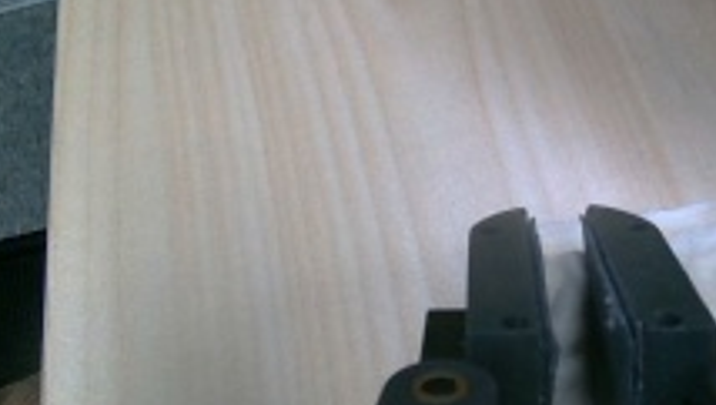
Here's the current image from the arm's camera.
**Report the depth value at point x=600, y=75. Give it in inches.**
Roughly 5.3 inches.

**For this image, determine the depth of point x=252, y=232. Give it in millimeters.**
134 millimeters from the camera.

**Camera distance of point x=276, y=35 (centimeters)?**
Somewhere near 15.8 centimeters.

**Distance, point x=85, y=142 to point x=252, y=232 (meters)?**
It comes to 0.042 meters.

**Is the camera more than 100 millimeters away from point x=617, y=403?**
no

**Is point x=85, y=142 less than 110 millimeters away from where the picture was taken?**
no

